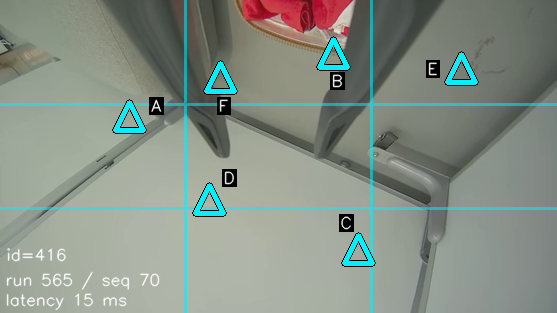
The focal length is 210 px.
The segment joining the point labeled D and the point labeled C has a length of 44.2 centimeters.
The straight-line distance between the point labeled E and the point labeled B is 28.2 centimeters.
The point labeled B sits 39.3 centimeters from the camera.
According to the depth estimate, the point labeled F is 83.2 centimeters from the camera.
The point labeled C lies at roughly 55.0 centimeters from the camera.
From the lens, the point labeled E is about 42.1 centimeters away.
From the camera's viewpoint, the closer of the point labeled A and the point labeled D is the point labeled D.
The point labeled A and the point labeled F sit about 41.7 centimeters from each other.
